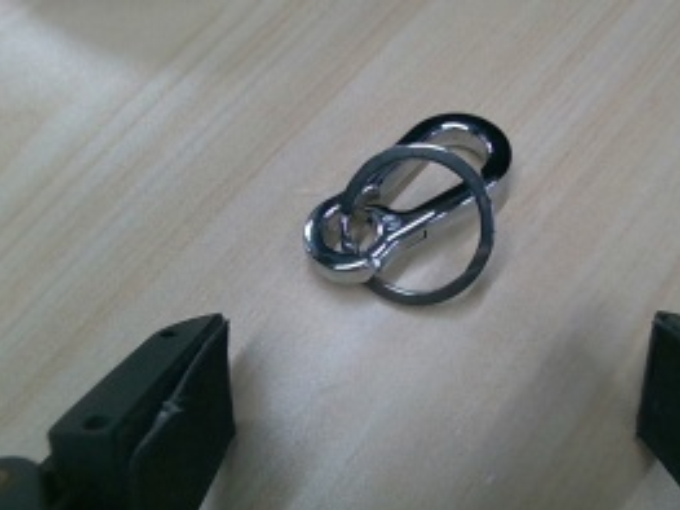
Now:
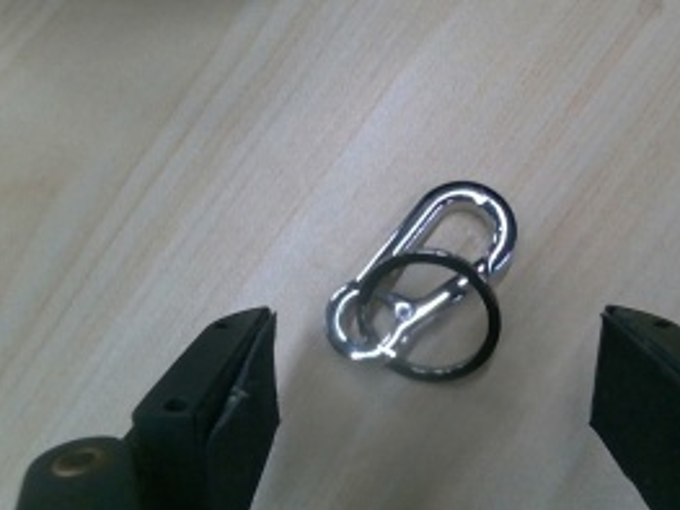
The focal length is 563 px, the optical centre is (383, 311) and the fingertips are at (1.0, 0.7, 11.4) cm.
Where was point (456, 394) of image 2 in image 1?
[446, 325]
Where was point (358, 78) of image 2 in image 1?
[357, 35]
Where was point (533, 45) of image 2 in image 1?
[527, 13]
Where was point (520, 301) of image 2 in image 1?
[518, 233]
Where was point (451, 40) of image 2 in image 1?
[448, 7]
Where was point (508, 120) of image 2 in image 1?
[503, 71]
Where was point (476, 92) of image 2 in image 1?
[472, 48]
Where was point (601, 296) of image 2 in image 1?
[605, 233]
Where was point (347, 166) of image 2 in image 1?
[342, 105]
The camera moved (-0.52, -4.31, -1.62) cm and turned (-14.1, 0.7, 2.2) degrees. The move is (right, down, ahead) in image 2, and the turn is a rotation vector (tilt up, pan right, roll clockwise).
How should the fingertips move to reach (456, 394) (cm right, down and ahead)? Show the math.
Match in image 1: (446, 325)
Lens distortion: small
Without the rotation = (446, 325) rotated by (14.1, -0.7, -2.2) degrees = (438, 182)
Parallax in y = 182 − 394 = -212 px
Pixels from centre = 182 − 311 = -129 px
Depth = (focal length × move down − pixels from centre × move ahead) ÷ parallax = (563 × (-4.31) − (-129) × (-1.62)) ÷ (-212) = (-2426.53 − 208.98) ÷ (-212) = -2635.51 ÷ (-212) = 12.4 cm
Right of the camera = (x − centre x) × depth ÷ focal length = (456 − 383) × 12.4 ÷ 563 = 1.6 cm
Down from the camera = (y − centre y) × depth ÷ focal length = (394 − 311) × 12.4 ÷ 563 = 1.8 cm
From the fingertips = (right, down, depth) − fingertips = (1.6, 1.8, 12.4) − (1.0, 0.7, 11.4) = (0.6, 1.1, 1.0) cm
Between the fingers? maybe
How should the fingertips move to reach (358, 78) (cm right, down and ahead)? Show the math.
Match in image 1: (357, 35)
Lens distortion: small
Without the rotation = (357, 35) rotated by (14.1, -0.7, -2.2) degrees = (329, -164)
Parallax in y = -164 − 78 = -242 px
Pixels from centre = -164 − 311 = -475 px
Depth = (focal length × move down − pixels from centre × move ahead) ÷ parallax = (563 × (-4.31) − (-475) × (-1.62)) ÷ (-242) = (-2426.53 − 769.5) ÷ (-242) = -3196.03 ÷ (-242) = 13.2 cm
Right of the camera = (x − centre x) × depth ÷ focal length = (358 − 383) × 13.2 ÷ 563 = -0.6 cm
Down from the camera = (y − centre y) × depth ÷ focal length = (78 − 311) × 13.2 ÷ 563 = -5.5 cm
From the fingertips = (right, down, depth) − fingertips = (-0.6, -5.5, 13.2) − (1.0, 0.7, 11.4) = (-1.6, -6.2, 1.8) cm
Between the fingers? no
